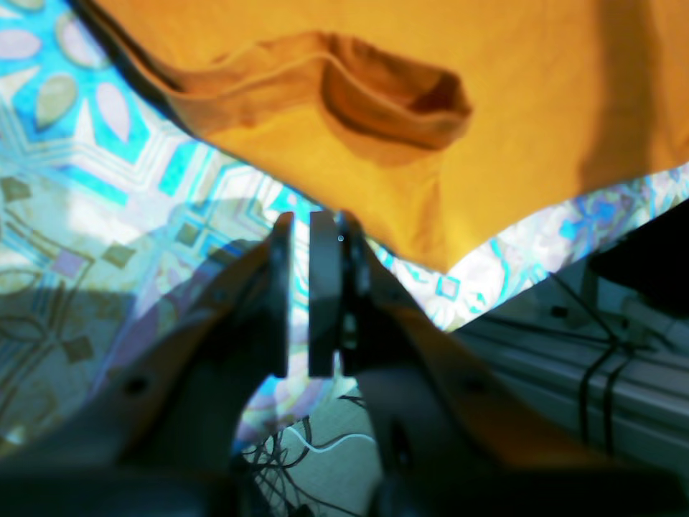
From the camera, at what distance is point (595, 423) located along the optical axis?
25.6cm

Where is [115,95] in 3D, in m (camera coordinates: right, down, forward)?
(-0.075, -0.053, 0.121)

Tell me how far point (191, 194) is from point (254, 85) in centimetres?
4.6

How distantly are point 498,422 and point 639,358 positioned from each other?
10.69 inches

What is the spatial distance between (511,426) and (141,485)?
1.94 inches

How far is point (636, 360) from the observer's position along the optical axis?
0.871 feet

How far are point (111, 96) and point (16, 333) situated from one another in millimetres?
80

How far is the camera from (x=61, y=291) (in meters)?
0.116

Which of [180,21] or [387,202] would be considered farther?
[387,202]

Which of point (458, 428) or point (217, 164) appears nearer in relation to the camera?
point (458, 428)

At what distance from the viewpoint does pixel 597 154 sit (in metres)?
0.257

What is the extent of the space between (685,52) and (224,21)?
0.349m

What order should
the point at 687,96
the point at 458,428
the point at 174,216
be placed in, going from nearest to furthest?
the point at 458,428 → the point at 174,216 → the point at 687,96

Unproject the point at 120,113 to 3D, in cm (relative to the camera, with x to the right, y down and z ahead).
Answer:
(-7.3, -4.7, 12.2)

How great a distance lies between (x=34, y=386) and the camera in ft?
0.374

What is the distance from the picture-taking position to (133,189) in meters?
0.126

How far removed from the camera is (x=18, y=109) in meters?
0.108

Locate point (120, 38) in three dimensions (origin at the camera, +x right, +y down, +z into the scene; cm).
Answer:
(-7.2, -7.1, 12.0)

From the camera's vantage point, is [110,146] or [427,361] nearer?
[427,361]

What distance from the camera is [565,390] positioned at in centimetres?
26.9

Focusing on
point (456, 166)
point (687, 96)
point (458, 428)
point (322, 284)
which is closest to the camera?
point (458, 428)

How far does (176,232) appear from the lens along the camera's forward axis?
133 millimetres

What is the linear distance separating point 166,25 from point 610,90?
26.7 cm
